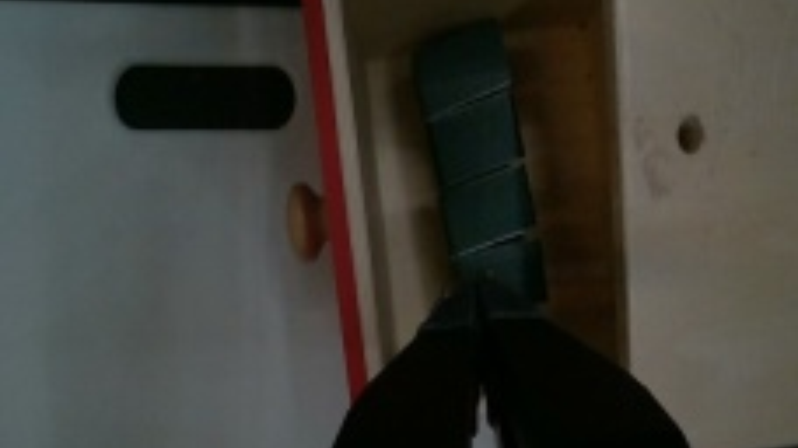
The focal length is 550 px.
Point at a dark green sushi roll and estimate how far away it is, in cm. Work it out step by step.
Pixel: (481, 127)
Opposite edges: (437, 179), (523, 162)
Size in the image = √((523 − 437)² + (179 − 162)²) = 88 px
Real size ≈ 3.6 cm
Distance = focal length × real size / size in the image = 550 × 3.6 / 88 = 22.5 cm
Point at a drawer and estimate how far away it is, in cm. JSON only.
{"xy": [579, 180], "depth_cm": 27.5}
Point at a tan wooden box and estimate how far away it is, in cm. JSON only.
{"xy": [750, 110], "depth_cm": 17.7}
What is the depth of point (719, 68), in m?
0.175
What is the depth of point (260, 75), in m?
0.258
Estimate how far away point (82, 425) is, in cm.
24.6
